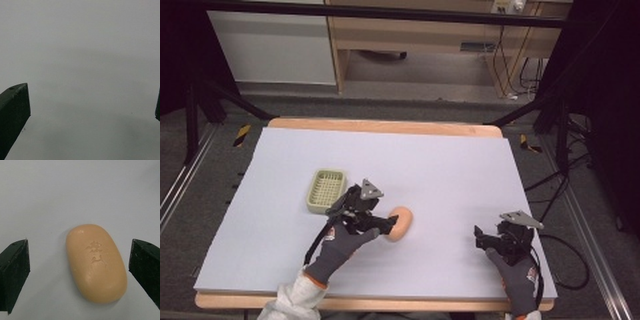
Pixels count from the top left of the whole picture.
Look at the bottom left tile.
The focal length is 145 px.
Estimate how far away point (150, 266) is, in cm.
7.8
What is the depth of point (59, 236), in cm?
18.9
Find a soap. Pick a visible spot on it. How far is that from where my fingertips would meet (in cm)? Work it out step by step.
Where the fingertips would meet: at (77, 249), depth ≈ 11.4 cm
Soap: at (96, 262), depth ≈ 14.6 cm
Forward = object depth − fingertip depth = 14.6 − 11.4 = 3.2 cm
Right of the fingertips ≈ 2.2 cm
Down from the fingertips ≈ 1.5 cm
Total distance = √(forward² + right² + down²) = √(3.2² + 2.2² + 1.5²) = 4.2 cm
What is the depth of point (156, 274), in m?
0.07
